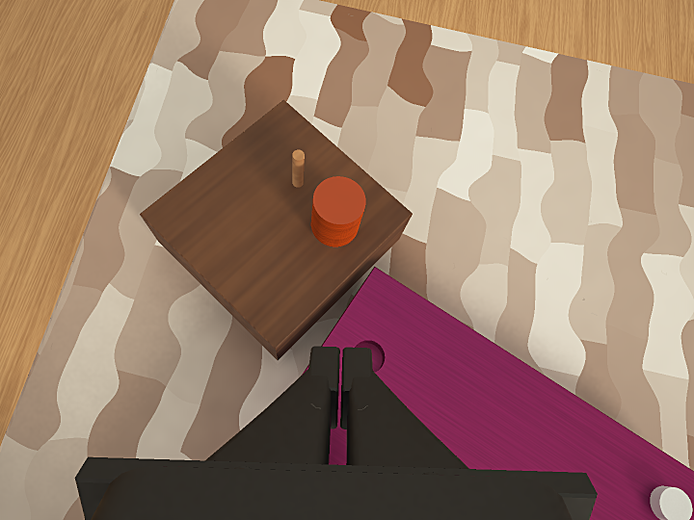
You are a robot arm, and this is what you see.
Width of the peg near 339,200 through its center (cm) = 2
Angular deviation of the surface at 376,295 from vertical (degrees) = 90
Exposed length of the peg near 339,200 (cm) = 3
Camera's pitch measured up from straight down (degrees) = 20
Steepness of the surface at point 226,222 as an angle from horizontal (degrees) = 0
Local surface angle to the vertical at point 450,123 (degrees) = 90
